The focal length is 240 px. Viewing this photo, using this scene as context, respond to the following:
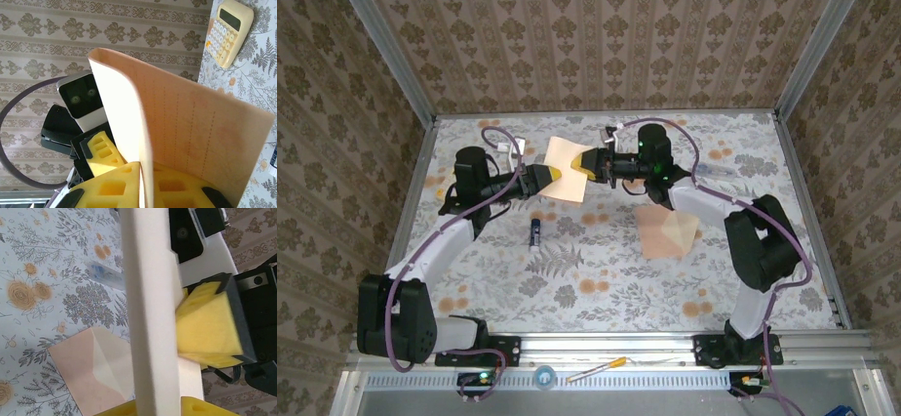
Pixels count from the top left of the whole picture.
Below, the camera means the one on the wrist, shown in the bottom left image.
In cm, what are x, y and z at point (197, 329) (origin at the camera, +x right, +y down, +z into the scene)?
(2.9, 0.8, 11.6)

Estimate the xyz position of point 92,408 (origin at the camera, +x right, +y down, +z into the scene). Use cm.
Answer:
(-7.4, 15.8, 39.4)

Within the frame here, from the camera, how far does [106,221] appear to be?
713 millimetres

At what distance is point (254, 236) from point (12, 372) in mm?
710

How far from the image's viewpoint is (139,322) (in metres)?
0.058

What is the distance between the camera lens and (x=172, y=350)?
0.062 m

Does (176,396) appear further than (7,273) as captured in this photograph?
No

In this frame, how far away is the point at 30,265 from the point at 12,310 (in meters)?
0.095

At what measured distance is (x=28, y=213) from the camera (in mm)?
447

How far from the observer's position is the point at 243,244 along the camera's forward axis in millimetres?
718

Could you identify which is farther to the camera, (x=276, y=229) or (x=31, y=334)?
(x=276, y=229)

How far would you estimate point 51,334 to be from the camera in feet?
1.262

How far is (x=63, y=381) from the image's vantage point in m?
0.368

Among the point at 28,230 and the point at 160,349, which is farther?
the point at 28,230

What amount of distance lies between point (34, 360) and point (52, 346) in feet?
0.123

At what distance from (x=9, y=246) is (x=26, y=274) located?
0.157ft

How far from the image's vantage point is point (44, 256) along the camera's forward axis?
1.444 ft
